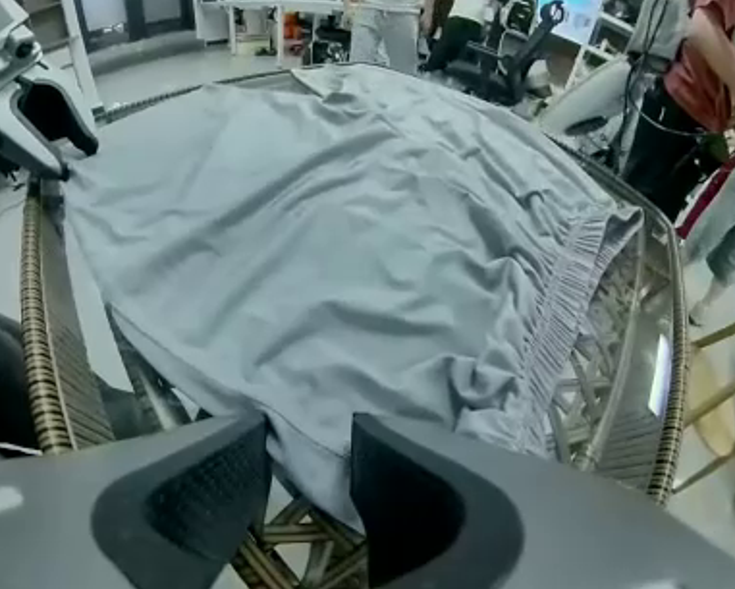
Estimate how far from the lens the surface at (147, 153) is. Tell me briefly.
The surface at (147, 153) sits about 8.8 in away.
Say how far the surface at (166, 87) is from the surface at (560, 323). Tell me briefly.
Estimated: 142.3 in.
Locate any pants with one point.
(332, 238)
